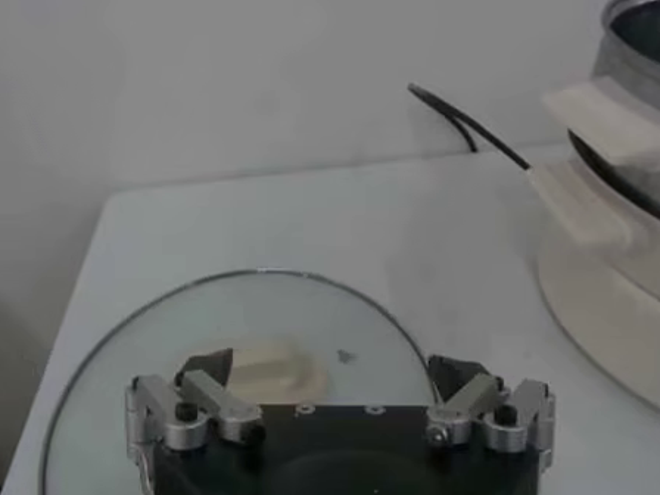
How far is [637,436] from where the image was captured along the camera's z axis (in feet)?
1.111

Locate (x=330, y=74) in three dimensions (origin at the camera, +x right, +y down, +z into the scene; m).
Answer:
(0.000, -0.188, 0.526)

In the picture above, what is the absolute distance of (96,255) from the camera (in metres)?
0.481

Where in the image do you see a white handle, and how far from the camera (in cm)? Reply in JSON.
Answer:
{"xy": [276, 367], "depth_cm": 31.2}

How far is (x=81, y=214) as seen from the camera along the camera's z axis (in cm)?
57.9

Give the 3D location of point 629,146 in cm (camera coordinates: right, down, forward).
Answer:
(15.5, -5.2, 25.7)

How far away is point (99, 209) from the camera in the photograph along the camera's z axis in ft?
1.905

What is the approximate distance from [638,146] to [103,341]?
0.397 meters

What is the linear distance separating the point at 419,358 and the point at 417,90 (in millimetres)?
305

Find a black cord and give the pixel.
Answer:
[438,105]

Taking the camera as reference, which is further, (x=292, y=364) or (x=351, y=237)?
(x=351, y=237)

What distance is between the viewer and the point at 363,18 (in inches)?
19.48

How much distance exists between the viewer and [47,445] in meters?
0.330

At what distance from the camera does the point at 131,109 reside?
51.4 centimetres

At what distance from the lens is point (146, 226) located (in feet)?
1.692

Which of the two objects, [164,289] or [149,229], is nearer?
[164,289]

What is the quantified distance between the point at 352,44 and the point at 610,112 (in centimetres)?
30.3

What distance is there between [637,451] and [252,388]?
10.22 inches

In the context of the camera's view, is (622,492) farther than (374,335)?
No
